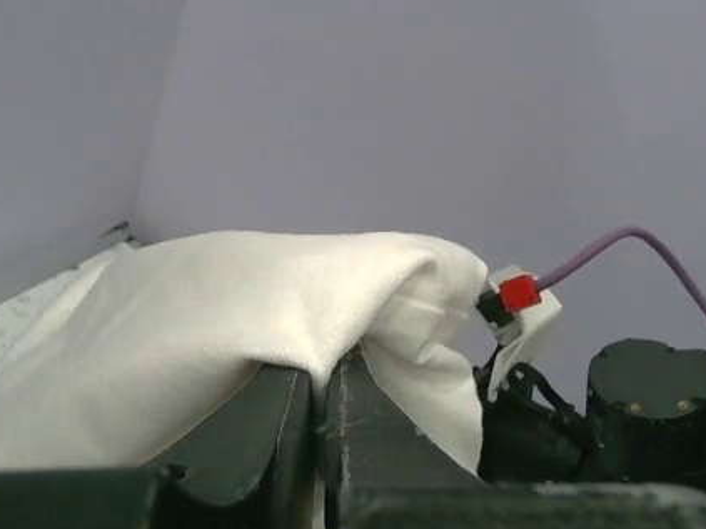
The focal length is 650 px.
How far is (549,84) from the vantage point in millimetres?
667

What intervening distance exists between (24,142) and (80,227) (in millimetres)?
204

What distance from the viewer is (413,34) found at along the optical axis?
2.323 ft

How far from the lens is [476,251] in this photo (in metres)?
0.78

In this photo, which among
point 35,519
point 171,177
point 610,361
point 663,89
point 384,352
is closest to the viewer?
point 35,519

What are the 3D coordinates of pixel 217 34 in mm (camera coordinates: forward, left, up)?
(814, 172, 293)

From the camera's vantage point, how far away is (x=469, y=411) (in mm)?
158

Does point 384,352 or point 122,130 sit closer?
point 384,352

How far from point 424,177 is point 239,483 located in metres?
0.72

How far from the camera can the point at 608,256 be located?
2.345 ft

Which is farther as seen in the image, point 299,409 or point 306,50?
point 306,50

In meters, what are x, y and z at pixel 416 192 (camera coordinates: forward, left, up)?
(0.780, -0.076, 0.087)

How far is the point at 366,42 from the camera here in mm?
735

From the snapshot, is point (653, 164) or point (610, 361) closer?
point (610, 361)

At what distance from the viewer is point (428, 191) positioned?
0.77 meters

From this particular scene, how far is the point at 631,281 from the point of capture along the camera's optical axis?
71.4 centimetres

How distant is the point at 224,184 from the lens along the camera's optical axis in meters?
0.90

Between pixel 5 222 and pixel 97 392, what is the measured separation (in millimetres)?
726

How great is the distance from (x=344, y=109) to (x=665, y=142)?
0.36 m

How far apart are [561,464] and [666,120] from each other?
0.41 metres

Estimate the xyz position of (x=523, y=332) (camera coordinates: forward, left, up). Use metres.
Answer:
(0.386, -0.101, -0.040)

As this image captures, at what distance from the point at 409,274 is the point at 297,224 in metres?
0.75

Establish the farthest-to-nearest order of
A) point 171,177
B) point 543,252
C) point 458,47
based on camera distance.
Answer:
point 171,177 > point 543,252 > point 458,47
